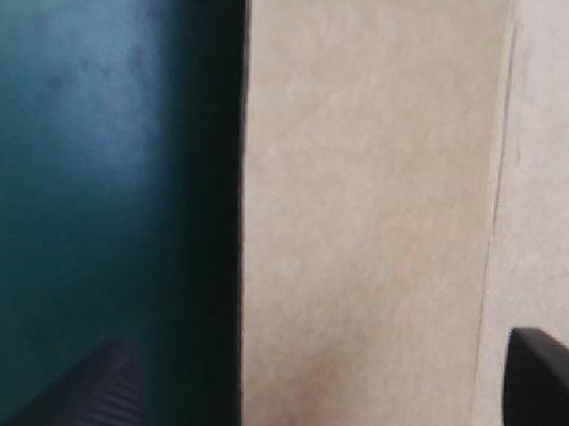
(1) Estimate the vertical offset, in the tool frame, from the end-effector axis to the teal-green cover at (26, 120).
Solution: 3.8 cm up.
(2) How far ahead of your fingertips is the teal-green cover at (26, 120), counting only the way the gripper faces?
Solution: About 4.4 cm.
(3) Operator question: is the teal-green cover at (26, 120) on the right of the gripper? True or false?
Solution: False.
